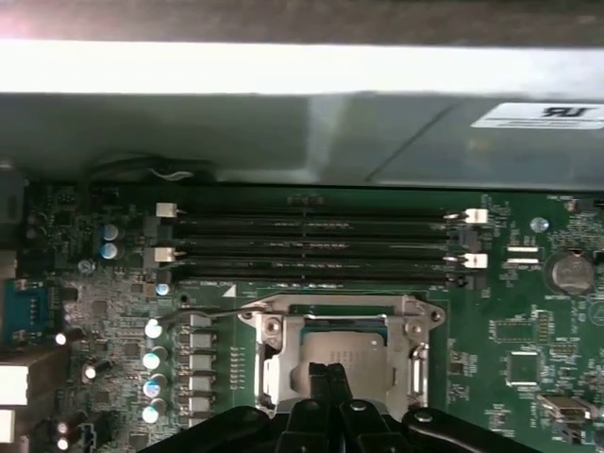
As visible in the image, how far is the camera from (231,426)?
0.10 meters

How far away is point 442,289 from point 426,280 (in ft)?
0.04

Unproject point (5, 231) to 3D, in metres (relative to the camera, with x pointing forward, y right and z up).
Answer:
(0.169, -0.136, 0.000)

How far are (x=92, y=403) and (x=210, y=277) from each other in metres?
0.09

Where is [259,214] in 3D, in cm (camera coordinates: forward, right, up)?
(18.6, -2.2, 0.8)

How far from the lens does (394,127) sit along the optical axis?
95 mm

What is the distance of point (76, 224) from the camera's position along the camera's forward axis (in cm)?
18.7

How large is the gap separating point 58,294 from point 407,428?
0.18 metres

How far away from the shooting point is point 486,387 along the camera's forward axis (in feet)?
0.61

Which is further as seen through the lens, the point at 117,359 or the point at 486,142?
the point at 117,359

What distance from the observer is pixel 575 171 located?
143 mm

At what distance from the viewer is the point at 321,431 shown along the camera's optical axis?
95mm

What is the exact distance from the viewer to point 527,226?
188 mm

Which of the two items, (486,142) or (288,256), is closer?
(486,142)

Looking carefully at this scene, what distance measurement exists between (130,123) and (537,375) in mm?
214

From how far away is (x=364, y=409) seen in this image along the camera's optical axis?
0.11 metres
